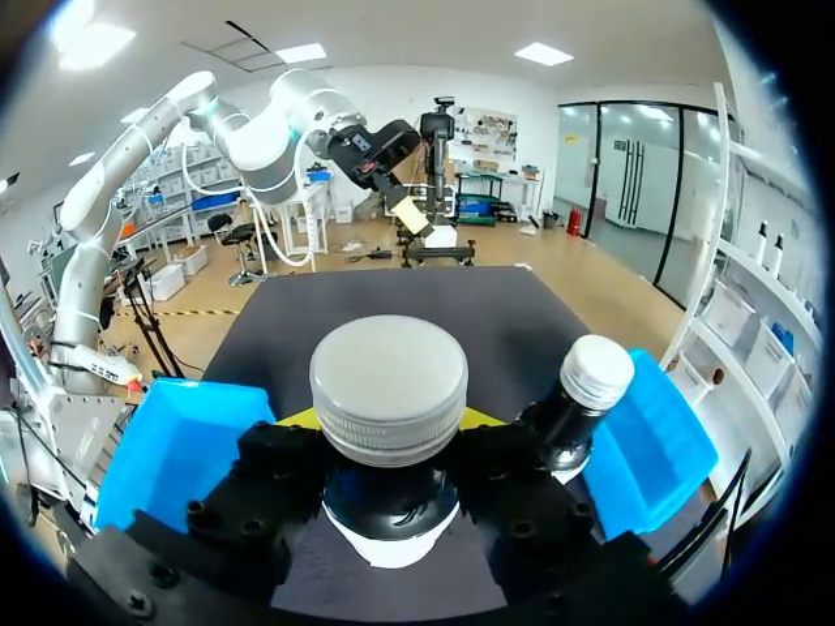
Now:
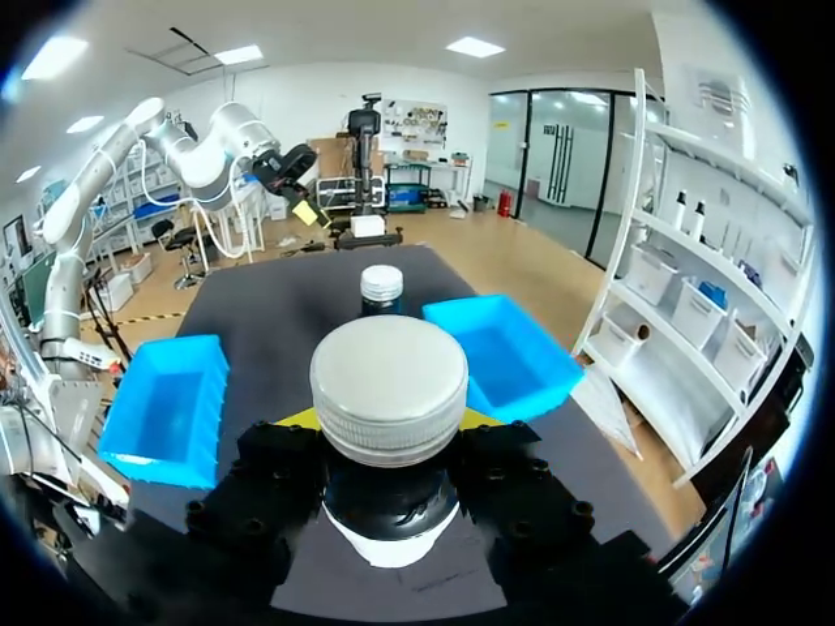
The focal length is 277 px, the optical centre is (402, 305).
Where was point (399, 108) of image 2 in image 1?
[469, 116]
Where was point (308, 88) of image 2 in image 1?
[375, 90]
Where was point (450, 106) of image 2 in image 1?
[520, 116]
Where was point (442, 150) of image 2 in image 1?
[513, 162]
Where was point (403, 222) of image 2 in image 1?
[474, 235]
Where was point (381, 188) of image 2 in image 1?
[452, 198]
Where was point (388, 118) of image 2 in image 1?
[458, 125]
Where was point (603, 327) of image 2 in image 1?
[678, 368]
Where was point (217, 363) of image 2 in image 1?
hidden
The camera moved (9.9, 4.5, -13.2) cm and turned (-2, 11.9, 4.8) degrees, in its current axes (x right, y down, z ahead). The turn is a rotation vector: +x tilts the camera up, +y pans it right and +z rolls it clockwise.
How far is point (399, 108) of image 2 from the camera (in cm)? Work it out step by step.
Match in image 1: (469, 116)
Lens distortion: too large to triangulate
Estimated depth ≈ 353.0 cm
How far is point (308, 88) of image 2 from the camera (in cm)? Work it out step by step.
Match in image 1: (375, 90)
Lens distortion: too large to triangulate
Estimated depth ≈ 293.4 cm
